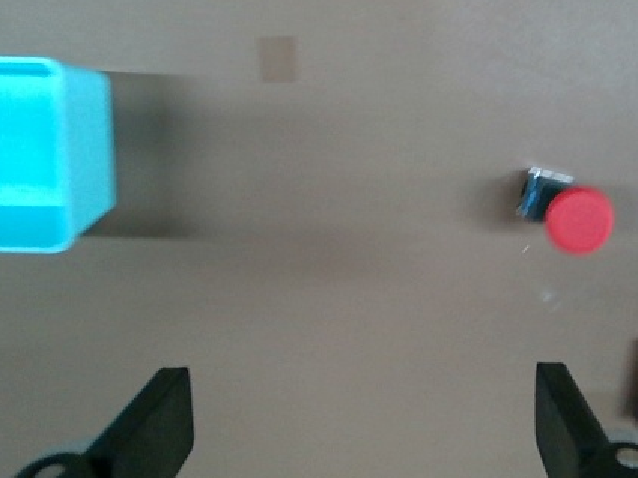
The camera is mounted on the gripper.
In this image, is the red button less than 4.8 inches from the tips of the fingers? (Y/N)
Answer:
N
